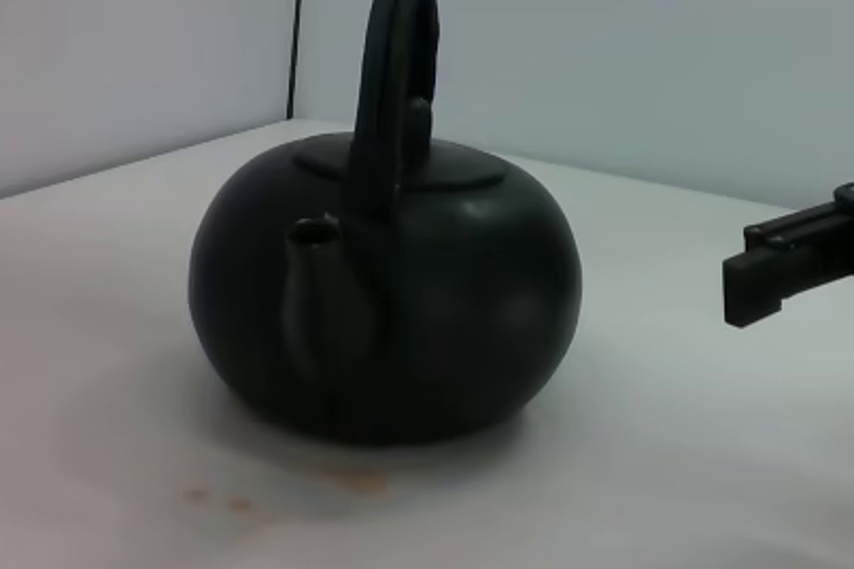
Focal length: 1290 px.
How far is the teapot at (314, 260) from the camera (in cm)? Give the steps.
True span ≈ 11.5 cm
Endpoints: (195, 326), (500, 159)
Span in pixels = √((500 - 195)² + (326 - 159)²) = 348 px
Distance = focal length · true span / span in pixels = 1290 · 11.5 / 348 = 42.6 cm
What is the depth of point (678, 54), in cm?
82.7
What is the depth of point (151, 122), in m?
0.770
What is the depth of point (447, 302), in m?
0.399
